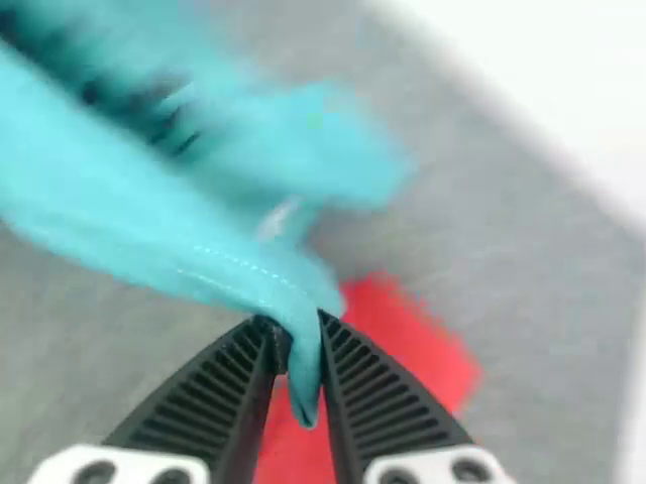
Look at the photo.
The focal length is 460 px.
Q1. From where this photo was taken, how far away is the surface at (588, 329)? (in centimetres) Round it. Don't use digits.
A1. Forty-nine centimetres

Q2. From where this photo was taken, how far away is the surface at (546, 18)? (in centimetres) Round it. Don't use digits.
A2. Forty-seven centimetres

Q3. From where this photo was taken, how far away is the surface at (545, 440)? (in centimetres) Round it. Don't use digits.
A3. Forty-three centimetres

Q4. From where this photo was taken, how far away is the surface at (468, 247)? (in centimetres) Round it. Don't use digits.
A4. Forty-five centimetres

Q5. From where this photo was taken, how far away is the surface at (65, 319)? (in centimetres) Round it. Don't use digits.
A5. Twenty-nine centimetres

